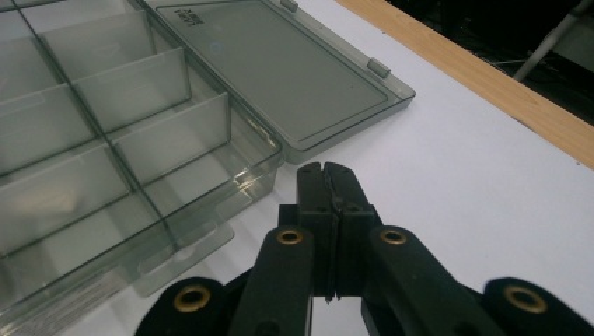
What's the depth to the white table near [475, 175] in millimetres?
215
What's the depth to the spot at [194, 122] in millimetres?
164
What's the depth to the spot at [495, 167] in millimetres?
222
What's the depth to the spot at [562, 224] in millimetres?
201
What's the depth to the spot at [325, 94] in millimetres?
240
What's the depth to the spot at [388, 139] in millimetres?
223
When you look at this picture and think about how far things are from the camera, which would you say is nearer, the spot at [247, 126] or the spot at [449, 65]?
spot at [247, 126]
How far is the white table near [475, 175] to the spot at [449, 65] in millimetres?
169
